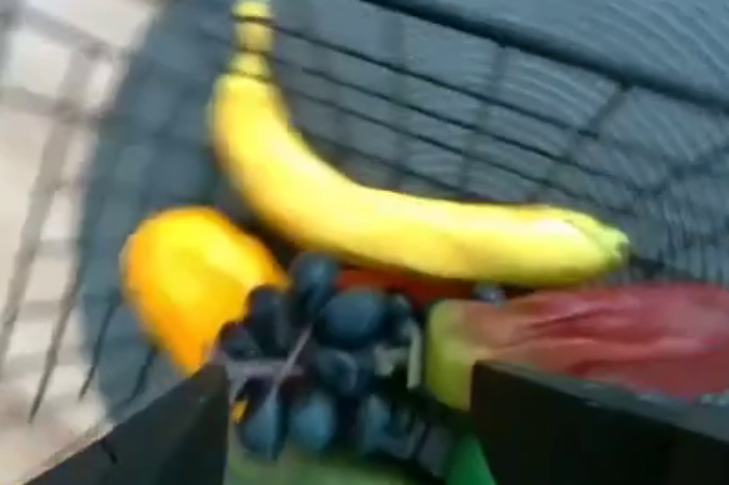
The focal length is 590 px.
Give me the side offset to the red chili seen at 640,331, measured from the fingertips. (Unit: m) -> right 0.10m
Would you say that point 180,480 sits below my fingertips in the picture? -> yes
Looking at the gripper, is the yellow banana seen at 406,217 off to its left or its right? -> right
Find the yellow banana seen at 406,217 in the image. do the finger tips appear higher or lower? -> lower
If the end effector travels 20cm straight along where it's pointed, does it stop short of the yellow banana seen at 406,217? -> no
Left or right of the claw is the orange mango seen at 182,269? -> left
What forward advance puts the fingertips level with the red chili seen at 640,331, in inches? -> 3in
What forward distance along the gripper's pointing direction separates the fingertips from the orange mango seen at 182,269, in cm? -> 11cm
